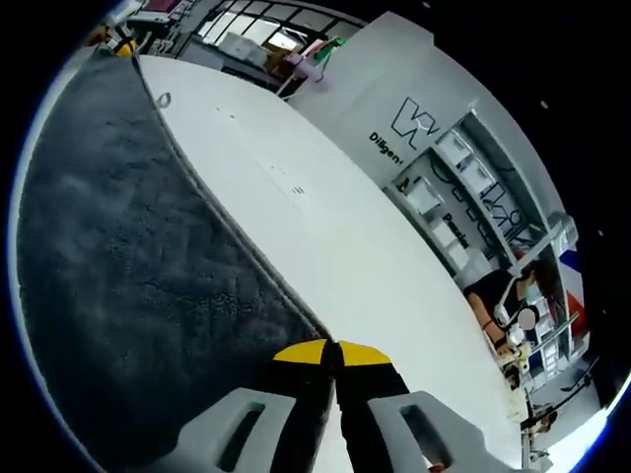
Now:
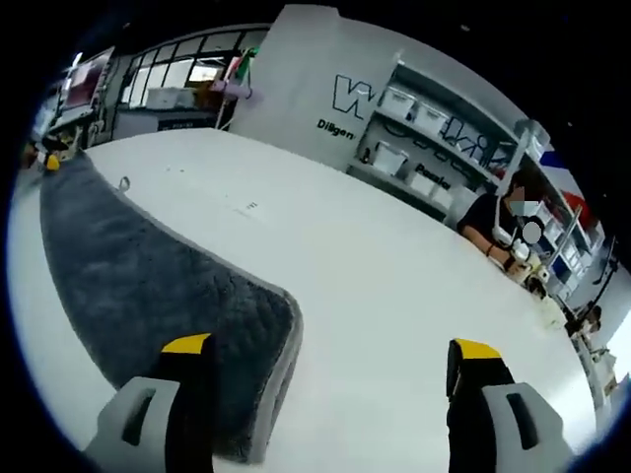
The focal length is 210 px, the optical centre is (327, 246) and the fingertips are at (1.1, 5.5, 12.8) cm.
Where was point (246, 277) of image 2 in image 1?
[282, 293]
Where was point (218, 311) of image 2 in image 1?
[228, 334]
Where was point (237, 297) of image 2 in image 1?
[263, 320]
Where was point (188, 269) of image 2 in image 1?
[203, 247]
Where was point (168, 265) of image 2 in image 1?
[171, 227]
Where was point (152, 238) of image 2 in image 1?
[164, 177]
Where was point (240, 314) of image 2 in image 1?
[260, 347]
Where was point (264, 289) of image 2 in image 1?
[302, 319]
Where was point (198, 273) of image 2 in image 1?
[215, 261]
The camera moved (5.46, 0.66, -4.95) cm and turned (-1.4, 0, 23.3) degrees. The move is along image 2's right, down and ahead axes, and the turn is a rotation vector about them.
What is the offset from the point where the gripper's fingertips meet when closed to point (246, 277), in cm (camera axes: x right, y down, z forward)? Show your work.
Same point in image 1: (282, 293)
Lens distortion: too large to triangulate
Depth ≈ 18.4 cm
Right of the camera ≈ -7.5 cm
Down from the camera ≈ 2.9 cm
Offset = (right, down, depth) - fingertips = (-7.5, 2.9, 18.4) - (1.1, 5.5, 12.8) = (-8.6, -2.6, 5.6) cm
Between the fingers? no
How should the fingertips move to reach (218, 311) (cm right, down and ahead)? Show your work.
Same point in image 1: (228, 334)
Lens distortion: too large to triangulate
Depth ≈ 14.1 cm
Right of the camera ≈ -8.5 cm
Down from the camera ≈ 5.1 cm
Offset = (right, down, depth) - fingertips = (-8.5, 5.1, 14.1) - (1.1, 5.5, 12.8) = (-9.6, -0.4, 1.3) cm
Between the fingers? no
